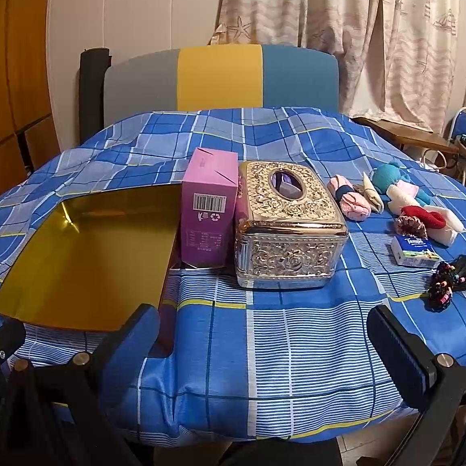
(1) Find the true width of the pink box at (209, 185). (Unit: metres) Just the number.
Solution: 0.058
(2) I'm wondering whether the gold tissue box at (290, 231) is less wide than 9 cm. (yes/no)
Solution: No
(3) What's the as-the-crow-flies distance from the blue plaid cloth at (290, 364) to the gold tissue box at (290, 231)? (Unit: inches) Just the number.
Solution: 5.3
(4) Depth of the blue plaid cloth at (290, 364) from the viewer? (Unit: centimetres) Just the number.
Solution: 22.2
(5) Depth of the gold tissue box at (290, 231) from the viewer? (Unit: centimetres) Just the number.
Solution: 24.6
